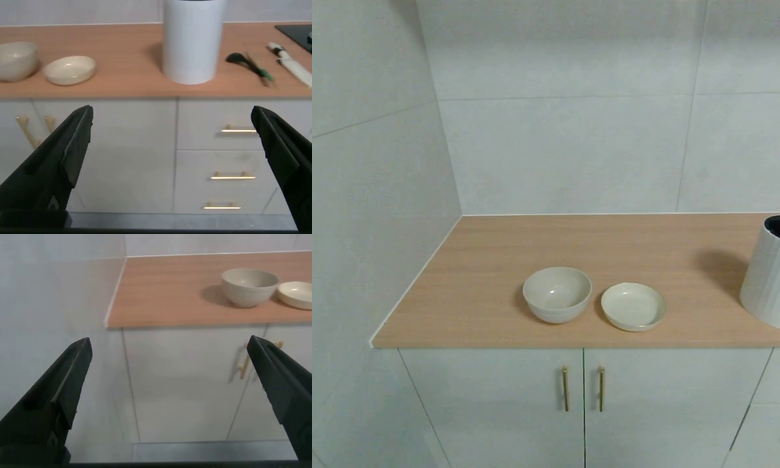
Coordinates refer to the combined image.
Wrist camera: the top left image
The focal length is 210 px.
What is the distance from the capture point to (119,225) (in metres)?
1.019

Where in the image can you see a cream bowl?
[7, 60]

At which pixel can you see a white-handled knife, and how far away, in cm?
[291, 64], 58.1 cm

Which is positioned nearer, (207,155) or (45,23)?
(207,155)

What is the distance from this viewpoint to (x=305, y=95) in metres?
0.506

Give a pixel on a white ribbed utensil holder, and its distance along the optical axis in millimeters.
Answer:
[192,39], 455 millimeters

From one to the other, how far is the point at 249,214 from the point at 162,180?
514 millimetres

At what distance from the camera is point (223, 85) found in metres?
0.525

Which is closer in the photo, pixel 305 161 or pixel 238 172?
pixel 305 161

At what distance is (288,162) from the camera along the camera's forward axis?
90mm

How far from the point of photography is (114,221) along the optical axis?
103.0cm

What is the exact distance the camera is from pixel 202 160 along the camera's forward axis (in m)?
0.706

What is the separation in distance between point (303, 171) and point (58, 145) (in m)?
0.101

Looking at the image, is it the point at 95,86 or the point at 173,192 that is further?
the point at 173,192

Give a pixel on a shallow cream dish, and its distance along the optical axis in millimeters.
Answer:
[70,69], 604 millimeters

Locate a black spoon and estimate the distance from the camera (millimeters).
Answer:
(241,60), 596 millimeters

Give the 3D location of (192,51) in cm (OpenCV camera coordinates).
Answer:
(8.0, -14.6, 47.0)

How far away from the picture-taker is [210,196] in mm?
866

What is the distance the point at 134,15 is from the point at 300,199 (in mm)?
996

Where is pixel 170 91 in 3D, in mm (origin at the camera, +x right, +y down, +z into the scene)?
(36, -61, 511)

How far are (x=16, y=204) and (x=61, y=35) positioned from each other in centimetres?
91.6

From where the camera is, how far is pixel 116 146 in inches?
26.46
